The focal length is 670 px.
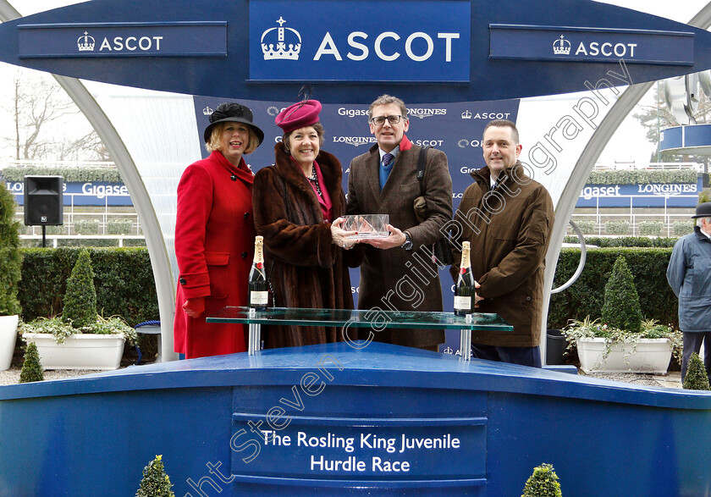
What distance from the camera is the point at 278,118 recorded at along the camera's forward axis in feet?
10.4

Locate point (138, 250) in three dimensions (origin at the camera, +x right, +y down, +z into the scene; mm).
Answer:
(-2686, 21, 8234)

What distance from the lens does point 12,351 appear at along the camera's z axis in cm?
743

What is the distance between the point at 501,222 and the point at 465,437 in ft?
4.46

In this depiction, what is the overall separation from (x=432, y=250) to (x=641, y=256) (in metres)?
5.52

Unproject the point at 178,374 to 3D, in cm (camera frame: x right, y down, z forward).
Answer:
(-60, 43, 225)

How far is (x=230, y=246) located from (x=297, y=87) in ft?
3.00

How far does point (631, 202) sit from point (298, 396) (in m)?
24.7

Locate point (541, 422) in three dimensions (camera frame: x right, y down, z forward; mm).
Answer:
(634, 592, 2271)

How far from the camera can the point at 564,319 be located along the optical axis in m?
8.05

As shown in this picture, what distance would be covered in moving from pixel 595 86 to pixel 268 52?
1.72 metres

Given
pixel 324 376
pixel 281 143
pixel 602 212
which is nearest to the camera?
pixel 324 376

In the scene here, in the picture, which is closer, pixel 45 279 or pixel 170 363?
pixel 170 363

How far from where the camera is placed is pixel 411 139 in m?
4.89

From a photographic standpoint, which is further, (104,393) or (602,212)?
(602,212)

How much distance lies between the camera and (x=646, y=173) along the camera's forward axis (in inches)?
1061

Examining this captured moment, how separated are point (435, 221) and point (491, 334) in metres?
0.64

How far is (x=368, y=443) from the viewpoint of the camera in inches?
87.0

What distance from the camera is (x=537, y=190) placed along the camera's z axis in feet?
10.7

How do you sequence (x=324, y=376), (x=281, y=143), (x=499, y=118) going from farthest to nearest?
(x=499, y=118) → (x=281, y=143) → (x=324, y=376)

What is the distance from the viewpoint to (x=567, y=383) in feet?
7.38

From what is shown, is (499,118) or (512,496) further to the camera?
(499,118)

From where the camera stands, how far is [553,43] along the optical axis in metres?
3.39
